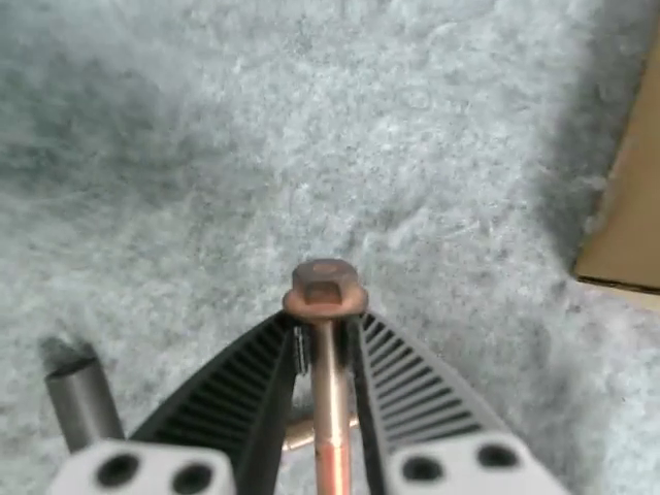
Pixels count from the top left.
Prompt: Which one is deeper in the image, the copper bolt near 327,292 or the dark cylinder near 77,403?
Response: The dark cylinder.

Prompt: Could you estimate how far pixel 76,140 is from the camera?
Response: 16.5 cm.

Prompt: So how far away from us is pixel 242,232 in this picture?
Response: 17.5 cm.

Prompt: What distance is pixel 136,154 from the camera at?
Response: 16.8 cm.

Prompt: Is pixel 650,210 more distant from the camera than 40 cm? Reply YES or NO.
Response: NO.

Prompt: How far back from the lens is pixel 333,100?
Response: 17.9 cm.

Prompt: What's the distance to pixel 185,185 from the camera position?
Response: 17.1 cm.

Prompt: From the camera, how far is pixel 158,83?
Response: 16.8 cm.

